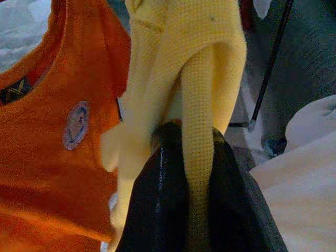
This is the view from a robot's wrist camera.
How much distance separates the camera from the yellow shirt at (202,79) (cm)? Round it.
7cm
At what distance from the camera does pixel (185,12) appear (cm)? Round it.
6cm
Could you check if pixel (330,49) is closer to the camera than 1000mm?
yes
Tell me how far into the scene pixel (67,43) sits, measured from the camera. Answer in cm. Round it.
22cm
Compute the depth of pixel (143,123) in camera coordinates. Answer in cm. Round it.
10cm
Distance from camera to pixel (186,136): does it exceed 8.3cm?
no
